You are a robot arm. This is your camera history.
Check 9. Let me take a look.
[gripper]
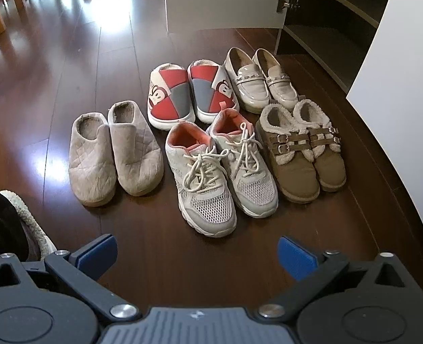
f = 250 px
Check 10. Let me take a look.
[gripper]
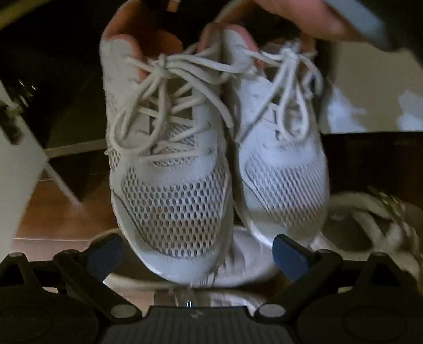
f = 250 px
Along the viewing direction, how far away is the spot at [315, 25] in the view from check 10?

10.8 cm

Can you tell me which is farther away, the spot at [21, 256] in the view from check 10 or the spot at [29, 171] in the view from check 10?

The spot at [29, 171] in the view from check 10

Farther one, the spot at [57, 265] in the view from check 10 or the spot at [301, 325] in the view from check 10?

The spot at [57, 265] in the view from check 10

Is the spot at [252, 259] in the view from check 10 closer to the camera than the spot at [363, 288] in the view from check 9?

No

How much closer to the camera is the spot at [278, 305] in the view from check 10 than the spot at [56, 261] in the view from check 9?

2.0 cm

